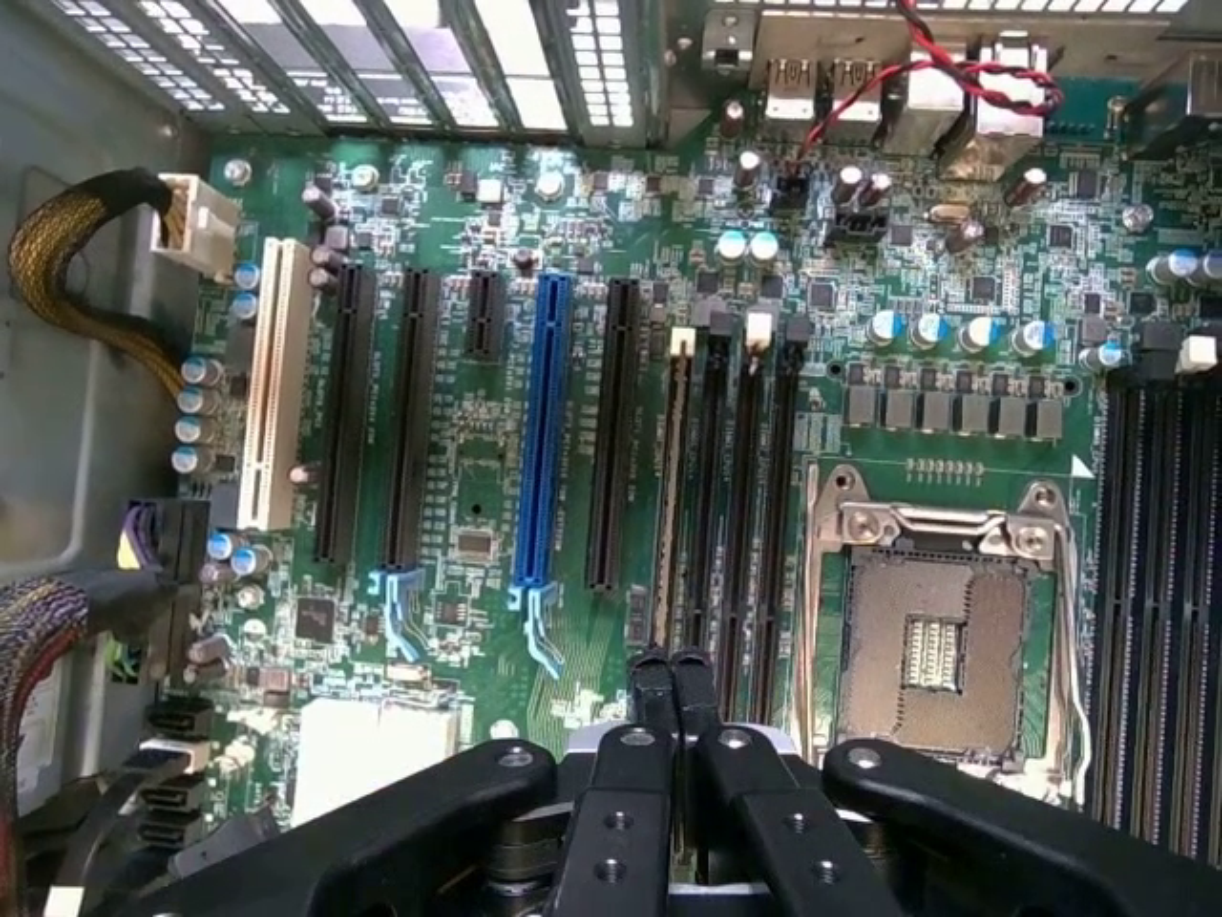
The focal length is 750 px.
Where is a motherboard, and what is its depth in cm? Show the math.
Pixel: (541, 411)
Edges: (177, 463), (1108, 442)
Size in pixels = sqrt((1108 - 177)^2 + (463 - 442)^2) = 931 px
Actual size: about 27.1 cm
Depth = focal length * actual size / size in pixels = 750 * 27.1 / 931 = 21.8 cm
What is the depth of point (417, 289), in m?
0.220
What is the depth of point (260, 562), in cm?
22.5
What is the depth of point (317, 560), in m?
0.219
